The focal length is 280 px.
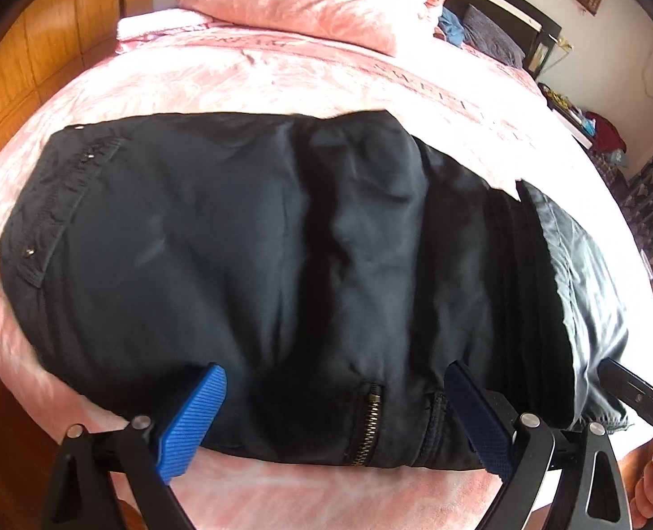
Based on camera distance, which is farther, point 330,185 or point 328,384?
point 330,185

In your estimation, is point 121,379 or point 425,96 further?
point 425,96

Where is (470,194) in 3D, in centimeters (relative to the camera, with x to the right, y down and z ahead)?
(11.2, -5.7, 19.0)

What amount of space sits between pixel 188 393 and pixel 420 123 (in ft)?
1.202

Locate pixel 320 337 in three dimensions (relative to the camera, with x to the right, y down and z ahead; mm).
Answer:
(-3, 34, 124)

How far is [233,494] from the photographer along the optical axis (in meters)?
0.090

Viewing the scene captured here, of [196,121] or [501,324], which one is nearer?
[501,324]

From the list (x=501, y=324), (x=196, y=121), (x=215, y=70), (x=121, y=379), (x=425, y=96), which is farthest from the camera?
(x=425, y=96)

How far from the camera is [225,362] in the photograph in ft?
0.375

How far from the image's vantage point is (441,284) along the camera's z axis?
0.150 metres

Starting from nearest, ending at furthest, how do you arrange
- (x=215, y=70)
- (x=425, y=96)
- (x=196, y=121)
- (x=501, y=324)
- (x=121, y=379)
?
(x=121, y=379) → (x=501, y=324) → (x=196, y=121) → (x=215, y=70) → (x=425, y=96)

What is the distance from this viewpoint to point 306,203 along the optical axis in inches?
6.43

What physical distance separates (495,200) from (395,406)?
175mm

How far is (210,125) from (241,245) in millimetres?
108

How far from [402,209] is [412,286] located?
0.183 feet

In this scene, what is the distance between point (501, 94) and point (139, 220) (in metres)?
0.901

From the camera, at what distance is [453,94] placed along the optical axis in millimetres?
427

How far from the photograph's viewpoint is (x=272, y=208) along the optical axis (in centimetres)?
15.5

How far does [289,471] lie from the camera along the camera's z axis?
102mm

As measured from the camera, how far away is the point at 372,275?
145 millimetres

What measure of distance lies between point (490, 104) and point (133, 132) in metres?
0.670

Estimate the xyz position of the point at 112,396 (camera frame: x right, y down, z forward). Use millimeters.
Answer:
(-108, 63, 94)

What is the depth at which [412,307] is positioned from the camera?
144 millimetres
